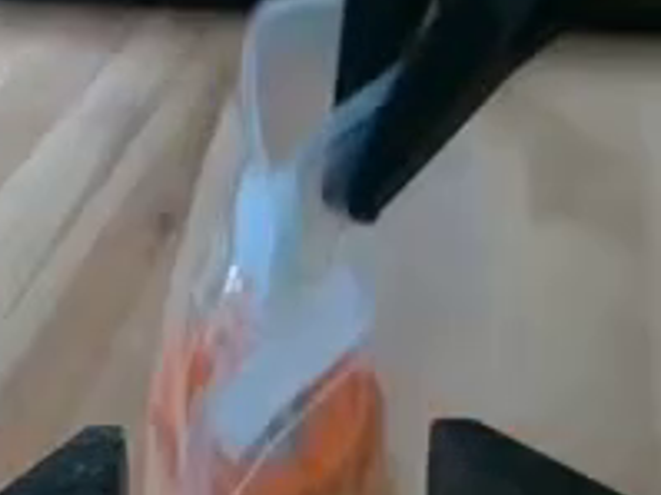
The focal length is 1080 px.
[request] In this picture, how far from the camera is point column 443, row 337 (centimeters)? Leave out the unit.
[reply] 38.6
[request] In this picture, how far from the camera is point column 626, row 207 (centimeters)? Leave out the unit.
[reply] 46.0
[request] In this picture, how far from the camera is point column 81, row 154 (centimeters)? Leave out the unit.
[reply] 49.4
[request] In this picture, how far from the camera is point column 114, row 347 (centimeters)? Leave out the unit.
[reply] 37.5
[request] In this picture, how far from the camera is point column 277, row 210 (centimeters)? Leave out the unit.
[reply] 17.6
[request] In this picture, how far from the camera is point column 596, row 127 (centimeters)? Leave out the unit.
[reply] 52.0
